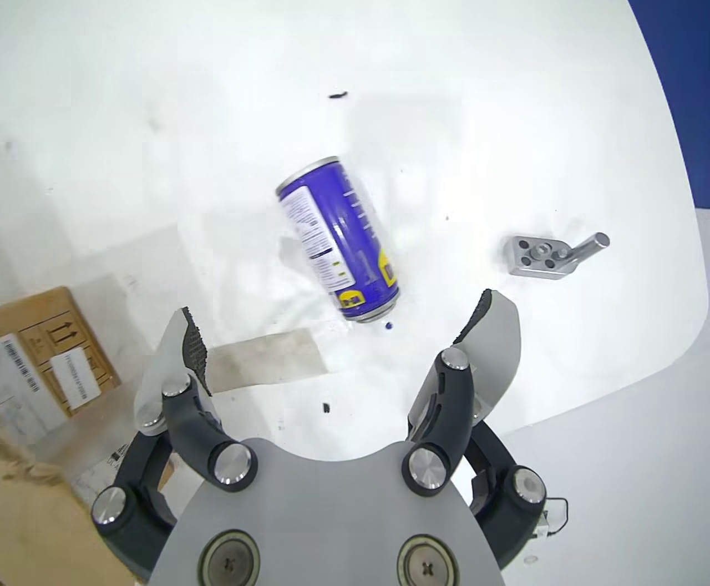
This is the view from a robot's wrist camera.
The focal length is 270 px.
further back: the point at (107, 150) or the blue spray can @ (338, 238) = the point at (107, 150)
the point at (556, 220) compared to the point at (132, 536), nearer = the point at (132, 536)
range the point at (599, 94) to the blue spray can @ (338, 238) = 7.4 inches
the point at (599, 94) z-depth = 5.7 inches
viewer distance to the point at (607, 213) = 6.5 inches
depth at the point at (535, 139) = 6.3 inches
